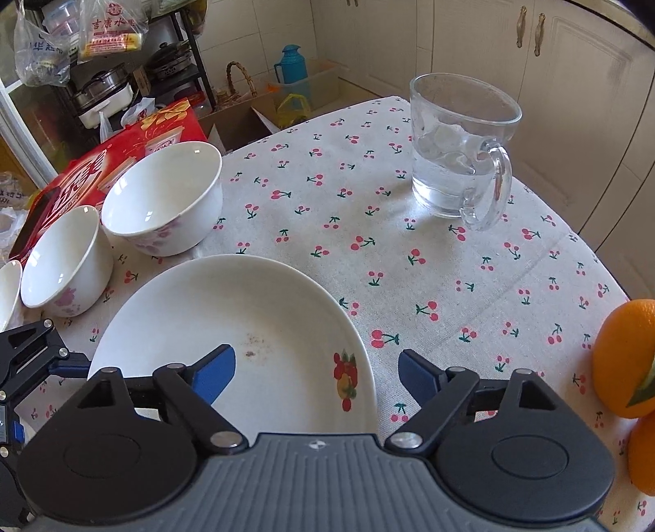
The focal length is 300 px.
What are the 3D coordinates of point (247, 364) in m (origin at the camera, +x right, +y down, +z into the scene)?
(-0.044, 0.052, 0.185)

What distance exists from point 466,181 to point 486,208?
0.136ft

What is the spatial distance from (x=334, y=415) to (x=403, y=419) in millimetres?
41

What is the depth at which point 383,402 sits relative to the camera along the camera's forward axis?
16.4 cm

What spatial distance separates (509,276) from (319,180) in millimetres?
180

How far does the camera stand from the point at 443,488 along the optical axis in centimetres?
4.3

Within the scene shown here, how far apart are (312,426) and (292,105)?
52.51 inches

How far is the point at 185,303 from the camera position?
0.639ft

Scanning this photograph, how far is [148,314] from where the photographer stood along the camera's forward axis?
187mm

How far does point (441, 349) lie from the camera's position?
0.176 metres

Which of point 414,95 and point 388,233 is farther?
point 388,233

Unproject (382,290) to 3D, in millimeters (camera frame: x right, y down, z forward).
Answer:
(44, 6, 203)

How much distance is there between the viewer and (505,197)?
0.156 metres

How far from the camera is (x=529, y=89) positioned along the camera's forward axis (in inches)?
23.70

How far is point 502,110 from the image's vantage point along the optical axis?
0.160 metres

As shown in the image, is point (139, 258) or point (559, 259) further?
point (139, 258)

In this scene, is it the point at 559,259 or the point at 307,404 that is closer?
the point at 307,404

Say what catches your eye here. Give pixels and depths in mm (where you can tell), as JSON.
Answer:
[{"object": "red box", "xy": [102, 164], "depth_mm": 426}, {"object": "plate", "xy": [229, 340]}, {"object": "bowls", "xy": [66, 262], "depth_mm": 236}, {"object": "glass mug", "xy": [463, 147]}]
